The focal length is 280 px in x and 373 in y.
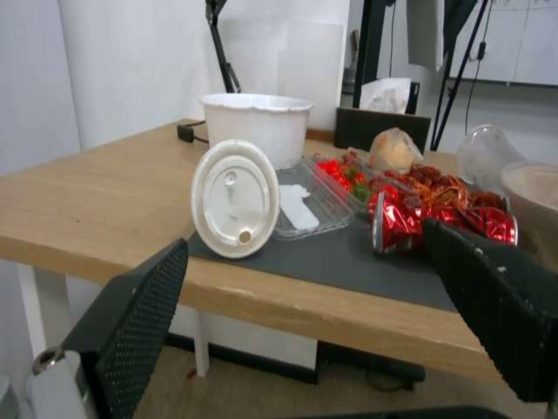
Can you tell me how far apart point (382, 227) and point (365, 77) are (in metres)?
0.832

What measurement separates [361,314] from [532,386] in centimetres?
16.4

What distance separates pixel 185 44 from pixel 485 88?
9.036ft

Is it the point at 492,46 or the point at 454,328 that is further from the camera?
the point at 492,46

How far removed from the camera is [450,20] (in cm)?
115.1

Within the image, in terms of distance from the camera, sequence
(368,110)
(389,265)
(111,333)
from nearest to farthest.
1. (111,333)
2. (389,265)
3. (368,110)

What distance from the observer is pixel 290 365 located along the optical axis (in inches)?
42.77

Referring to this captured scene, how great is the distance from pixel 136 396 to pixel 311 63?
2.450ft

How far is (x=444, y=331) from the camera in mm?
221

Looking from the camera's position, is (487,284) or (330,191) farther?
(330,191)

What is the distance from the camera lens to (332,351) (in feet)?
3.702

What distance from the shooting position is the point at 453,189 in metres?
0.406

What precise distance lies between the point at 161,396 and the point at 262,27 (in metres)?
0.964

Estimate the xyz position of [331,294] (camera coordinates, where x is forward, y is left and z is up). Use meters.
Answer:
(0.248, -0.043, -0.051)

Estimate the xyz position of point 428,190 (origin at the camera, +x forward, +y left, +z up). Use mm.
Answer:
(415, -215, 29)

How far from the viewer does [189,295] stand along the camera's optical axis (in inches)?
9.84

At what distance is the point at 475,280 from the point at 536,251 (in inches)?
11.58

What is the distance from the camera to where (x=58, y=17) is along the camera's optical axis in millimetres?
831

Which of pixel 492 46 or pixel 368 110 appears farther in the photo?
pixel 492 46

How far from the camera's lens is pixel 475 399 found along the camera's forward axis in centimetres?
109.7

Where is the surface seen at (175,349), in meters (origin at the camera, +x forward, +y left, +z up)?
(1.155, 0.434, -0.405)

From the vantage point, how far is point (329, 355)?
44.33 inches

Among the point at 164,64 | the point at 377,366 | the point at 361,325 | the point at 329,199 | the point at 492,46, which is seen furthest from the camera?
the point at 492,46
